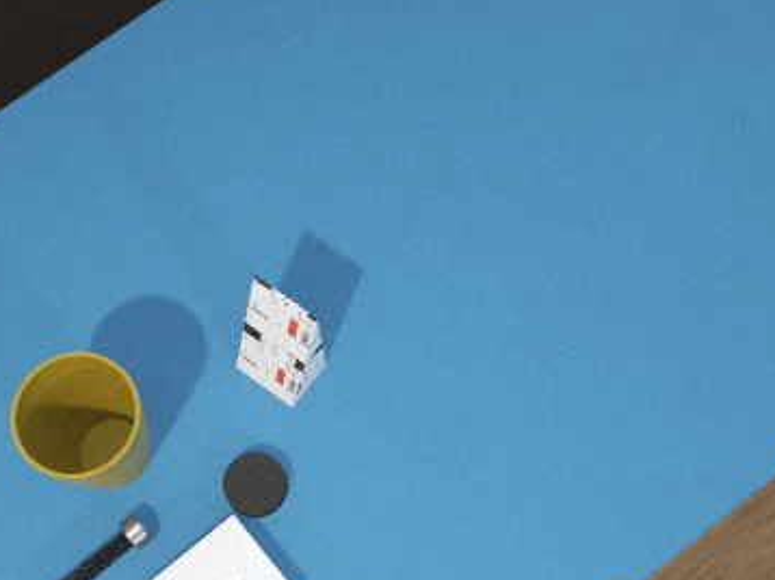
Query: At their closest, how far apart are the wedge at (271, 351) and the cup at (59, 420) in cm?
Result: 8.3 centimeters
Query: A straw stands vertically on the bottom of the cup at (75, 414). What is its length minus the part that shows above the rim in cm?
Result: 11.1 centimeters
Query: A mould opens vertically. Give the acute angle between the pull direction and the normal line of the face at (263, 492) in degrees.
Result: 0 deg
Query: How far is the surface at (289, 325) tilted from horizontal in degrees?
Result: 68 deg
